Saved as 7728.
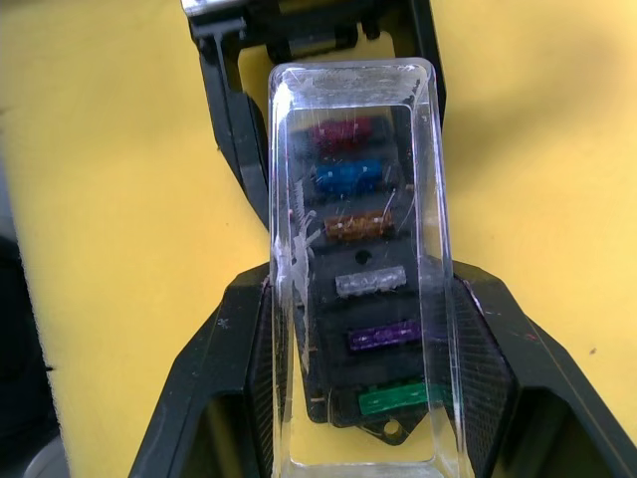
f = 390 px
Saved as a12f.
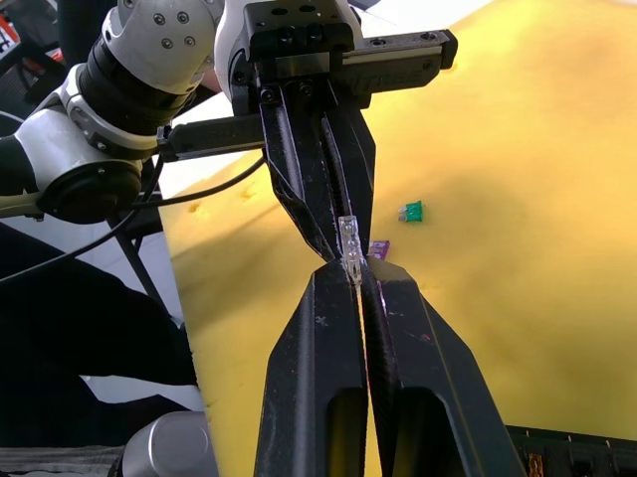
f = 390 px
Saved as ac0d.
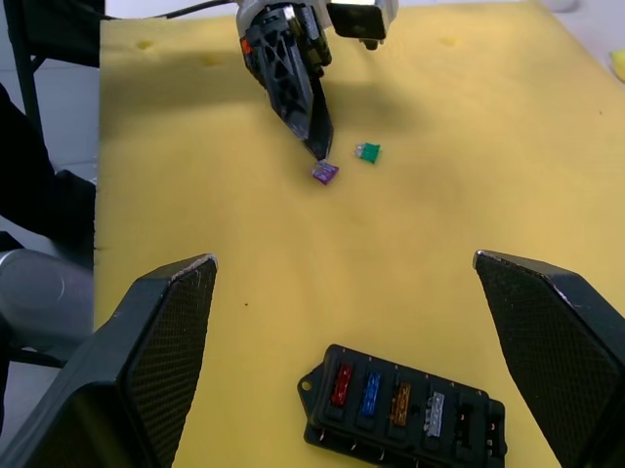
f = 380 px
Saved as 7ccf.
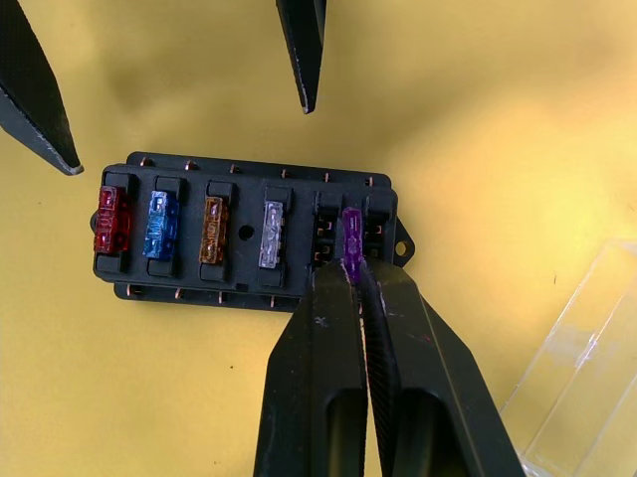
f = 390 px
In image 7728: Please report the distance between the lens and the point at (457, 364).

3.1 inches

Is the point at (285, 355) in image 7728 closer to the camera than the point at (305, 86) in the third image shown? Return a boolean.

true

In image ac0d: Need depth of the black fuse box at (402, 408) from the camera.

7.1 inches

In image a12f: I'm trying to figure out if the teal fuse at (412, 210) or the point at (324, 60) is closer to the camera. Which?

the point at (324, 60)

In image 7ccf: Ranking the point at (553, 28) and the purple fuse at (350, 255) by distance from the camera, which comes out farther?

the point at (553, 28)

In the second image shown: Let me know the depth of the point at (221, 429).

10.0 inches

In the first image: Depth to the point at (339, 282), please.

3.7 inches

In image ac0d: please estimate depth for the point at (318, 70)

11.5 inches

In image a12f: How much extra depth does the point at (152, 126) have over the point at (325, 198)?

5.0 inches

